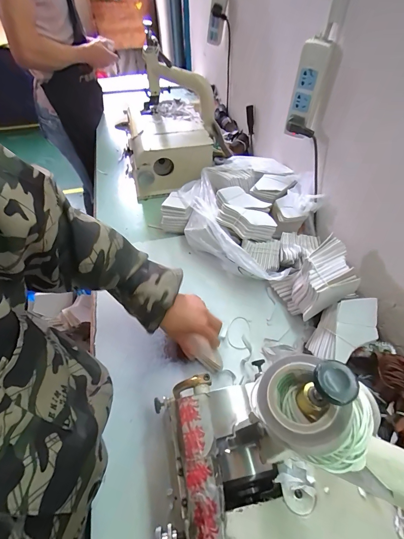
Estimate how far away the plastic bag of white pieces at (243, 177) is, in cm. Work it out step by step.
Edges: (236, 157), (236, 274)
Real span ≈ 29.5 cm
Span in the image = 274 − 157 = 117 px
Focal length ≈ 280 px
Depth = focal length × real span ÷ span in the image = 280 × 29.5 ÷ 117 = 70.6 cm
